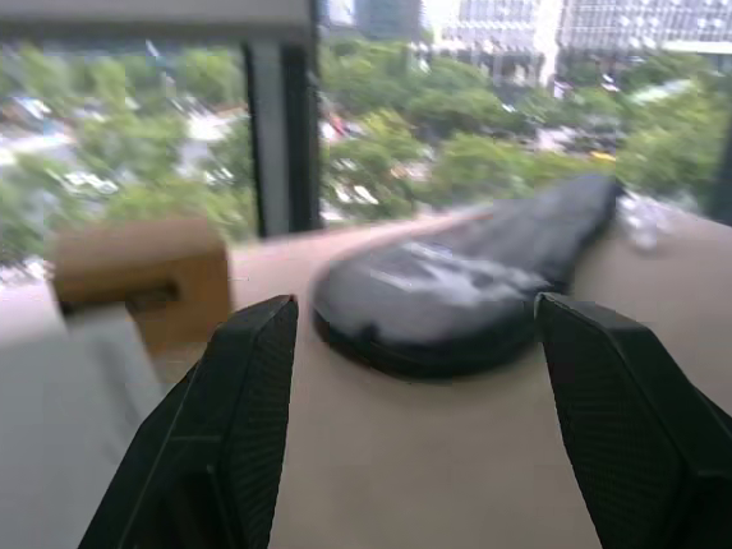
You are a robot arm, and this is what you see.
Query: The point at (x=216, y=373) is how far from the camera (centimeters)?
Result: Its depth is about 7 cm.
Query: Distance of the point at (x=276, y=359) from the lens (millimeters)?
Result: Its depth is about 86 mm.
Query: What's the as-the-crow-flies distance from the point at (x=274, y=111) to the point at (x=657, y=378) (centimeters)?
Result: My estimate is 75 cm.
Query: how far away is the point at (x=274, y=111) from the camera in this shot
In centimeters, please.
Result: It's 75 cm away.
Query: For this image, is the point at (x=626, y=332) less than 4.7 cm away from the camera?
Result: no
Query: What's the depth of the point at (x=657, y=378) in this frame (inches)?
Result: 3 in from the camera.
